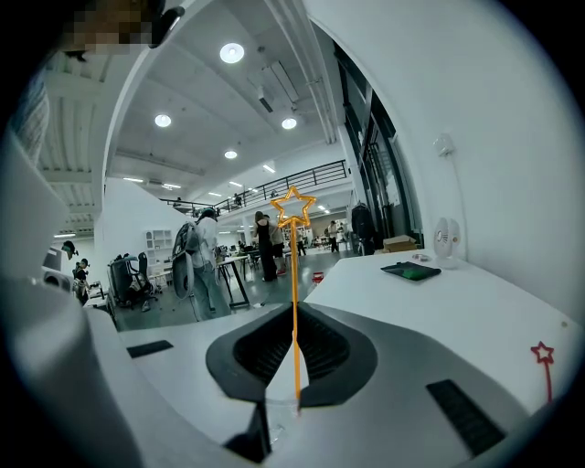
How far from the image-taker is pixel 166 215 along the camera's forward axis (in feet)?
12.409

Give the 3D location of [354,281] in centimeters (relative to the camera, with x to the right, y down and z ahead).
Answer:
(22.5, 17.5, 47.8)

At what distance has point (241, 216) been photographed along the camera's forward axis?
603.2 centimetres

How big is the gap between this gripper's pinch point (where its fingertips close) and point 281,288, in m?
2.675

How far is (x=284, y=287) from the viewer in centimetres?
260.6

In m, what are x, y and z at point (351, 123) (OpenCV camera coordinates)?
(1.503, -2.938, 2.876)

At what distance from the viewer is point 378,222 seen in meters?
3.010

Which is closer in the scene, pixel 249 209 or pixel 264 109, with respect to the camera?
pixel 264 109

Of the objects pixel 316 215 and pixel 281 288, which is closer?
pixel 281 288

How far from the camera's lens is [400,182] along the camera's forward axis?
1.453 metres

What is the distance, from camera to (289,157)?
5297 mm

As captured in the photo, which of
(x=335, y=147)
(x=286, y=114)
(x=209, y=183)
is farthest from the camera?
(x=209, y=183)

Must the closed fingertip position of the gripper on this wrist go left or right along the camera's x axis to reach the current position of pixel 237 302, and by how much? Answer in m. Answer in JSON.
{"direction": "left", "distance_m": 0.939}

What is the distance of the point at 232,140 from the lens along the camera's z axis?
14.458ft

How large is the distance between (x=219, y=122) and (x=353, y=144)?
4449 millimetres

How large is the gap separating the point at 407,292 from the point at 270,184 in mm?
6046

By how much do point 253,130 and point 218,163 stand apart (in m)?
2.350

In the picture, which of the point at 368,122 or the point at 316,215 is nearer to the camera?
the point at 368,122

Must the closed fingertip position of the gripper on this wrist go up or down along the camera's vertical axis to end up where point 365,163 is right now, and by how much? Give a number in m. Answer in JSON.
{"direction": "up", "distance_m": 1.786}

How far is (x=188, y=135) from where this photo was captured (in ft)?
11.707

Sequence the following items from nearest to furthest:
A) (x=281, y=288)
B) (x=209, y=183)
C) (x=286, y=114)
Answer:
(x=281, y=288) → (x=286, y=114) → (x=209, y=183)

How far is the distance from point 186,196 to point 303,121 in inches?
259.60

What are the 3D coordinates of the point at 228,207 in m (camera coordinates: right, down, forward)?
(-3.166, -1.361, 6.137)

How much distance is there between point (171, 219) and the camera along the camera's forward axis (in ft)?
12.892

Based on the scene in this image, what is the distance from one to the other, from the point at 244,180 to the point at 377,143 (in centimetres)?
550.7

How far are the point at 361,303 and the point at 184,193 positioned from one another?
847.2 cm

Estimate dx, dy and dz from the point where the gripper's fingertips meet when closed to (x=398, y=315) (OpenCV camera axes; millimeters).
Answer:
(229, 119, 121)
